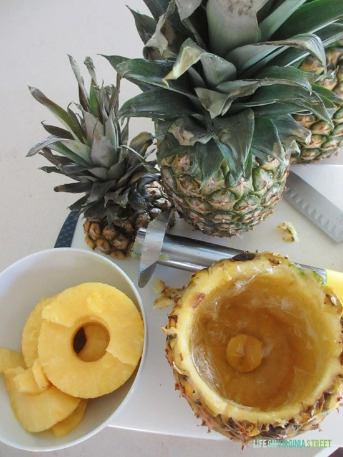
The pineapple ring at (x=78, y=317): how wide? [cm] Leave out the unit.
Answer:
8.2
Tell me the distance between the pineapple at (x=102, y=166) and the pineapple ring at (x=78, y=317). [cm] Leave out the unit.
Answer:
13.2
